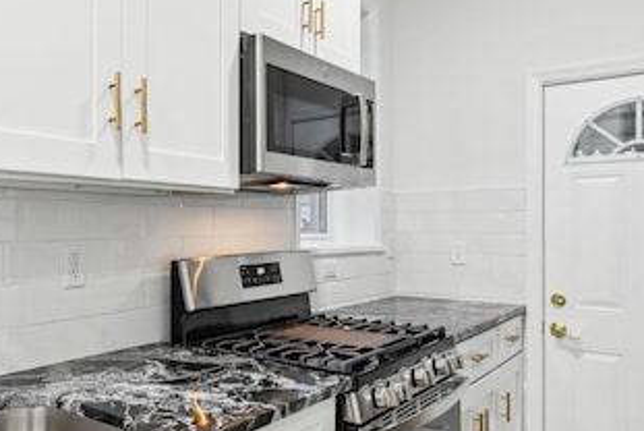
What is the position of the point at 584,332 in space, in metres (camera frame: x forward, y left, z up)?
(3.22, -1.19, -0.54)

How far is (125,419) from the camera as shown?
1218mm

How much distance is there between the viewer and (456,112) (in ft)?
11.6

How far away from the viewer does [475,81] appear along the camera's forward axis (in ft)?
11.4

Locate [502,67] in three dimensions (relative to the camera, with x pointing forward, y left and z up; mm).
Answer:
(3414, -872, 741)

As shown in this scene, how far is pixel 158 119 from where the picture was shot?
152cm

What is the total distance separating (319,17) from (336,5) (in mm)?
152

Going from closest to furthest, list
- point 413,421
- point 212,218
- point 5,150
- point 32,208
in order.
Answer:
1. point 5,150
2. point 32,208
3. point 413,421
4. point 212,218

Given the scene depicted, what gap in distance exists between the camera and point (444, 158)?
11.7 feet

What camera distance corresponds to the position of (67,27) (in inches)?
50.3

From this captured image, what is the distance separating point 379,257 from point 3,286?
222 centimetres

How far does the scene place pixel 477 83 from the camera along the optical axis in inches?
137

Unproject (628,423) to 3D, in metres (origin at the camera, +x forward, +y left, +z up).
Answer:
(3.13, -1.33, -0.93)

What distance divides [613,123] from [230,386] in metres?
2.43

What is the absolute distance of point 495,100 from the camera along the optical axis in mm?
3425

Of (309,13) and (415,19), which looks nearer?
(309,13)

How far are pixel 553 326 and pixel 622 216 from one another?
23.3 inches

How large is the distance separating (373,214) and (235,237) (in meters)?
1.22

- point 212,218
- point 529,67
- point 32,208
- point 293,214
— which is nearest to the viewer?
point 32,208

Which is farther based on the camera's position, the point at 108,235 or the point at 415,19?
the point at 415,19

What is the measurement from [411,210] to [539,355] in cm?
95

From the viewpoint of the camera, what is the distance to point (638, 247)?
3.12 meters

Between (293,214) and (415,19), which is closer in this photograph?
(293,214)
